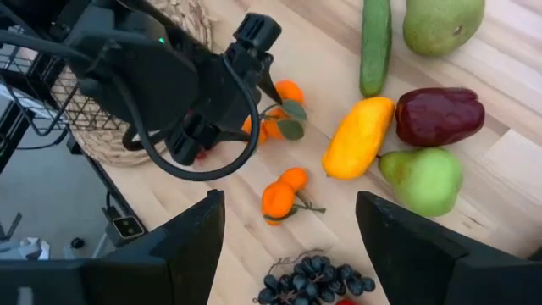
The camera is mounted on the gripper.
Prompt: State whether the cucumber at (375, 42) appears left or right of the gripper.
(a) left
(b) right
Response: (b)

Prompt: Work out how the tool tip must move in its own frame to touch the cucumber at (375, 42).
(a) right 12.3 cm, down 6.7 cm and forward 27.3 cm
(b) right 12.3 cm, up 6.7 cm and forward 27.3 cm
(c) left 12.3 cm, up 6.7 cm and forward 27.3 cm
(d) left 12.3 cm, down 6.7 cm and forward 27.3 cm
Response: (b)

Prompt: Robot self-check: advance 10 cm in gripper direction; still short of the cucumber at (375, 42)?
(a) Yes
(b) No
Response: (a)

